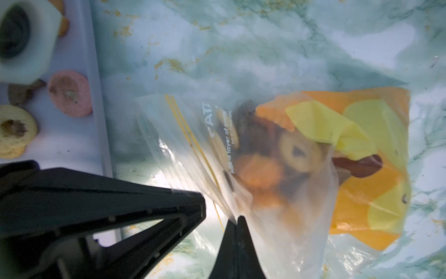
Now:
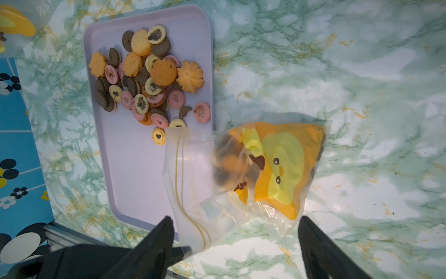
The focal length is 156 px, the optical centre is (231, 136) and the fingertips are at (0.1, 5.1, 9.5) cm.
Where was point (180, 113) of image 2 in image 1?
[11, 91]
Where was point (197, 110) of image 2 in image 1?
[57, 87]
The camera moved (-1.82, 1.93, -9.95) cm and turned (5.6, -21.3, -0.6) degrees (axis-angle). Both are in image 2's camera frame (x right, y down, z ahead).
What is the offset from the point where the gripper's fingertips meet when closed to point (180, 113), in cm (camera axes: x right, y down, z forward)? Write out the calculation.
Same point in image 1: (11, 91)
Lens distortion: small
With the camera's turn undone = (11, 91) rotated by (-5.6, 21.3, 0.6) degrees = (131, 117)
Parallax in x = 131 − 180 = -49 px
Pixels from centre = 131 − 231 = -100 px
Depth = (focal length × move right − pixels from centre × move ahead) / parallax = (156 × (-1.82) − (-100) × (-9.95)) / (-49) = (-283.92 − 995) / (-49) = -1278.92 / (-49) = 26.1 cm
Right of the camera ≈ -8.6 cm
Down from the camera ≈ -3.7 cm
Offset = (right, down, depth) − fingertips = (-8.6, -3.7, 26.1) − (0.1, 5.1, 9.5) = (-8.7, -8.8, 16.6) cm
Between the fingers? no
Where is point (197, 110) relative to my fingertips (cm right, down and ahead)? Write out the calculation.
Same point in image 1: (57, 87)
Lens distortion: small
With the camera's turn undone = (57, 87) rotated by (-5.6, 21.3, 0.6) degrees = (154, 112)
Parallax in x = 154 − 197 = -43 px
Pixels from centre = 154 − 231 = -77 px
Depth = (focal length × move right − pixels from centre × move ahead) / parallax = (156 × (-1.82) − (-77) × (-9.95)) / (-43) = (-283.92 − 766.15) / (-43) = -1050.07 / (-43) = 24.4 cm
Right of the camera ≈ -5.4 cm
Down from the camera ≈ -3.9 cm
Offset = (right, down, depth) − fingertips = (-5.4, -3.9, 24.4) − (0.1, 5.1, 9.5) = (-5.5, -9.0, 14.9) cm
Between the fingers? no
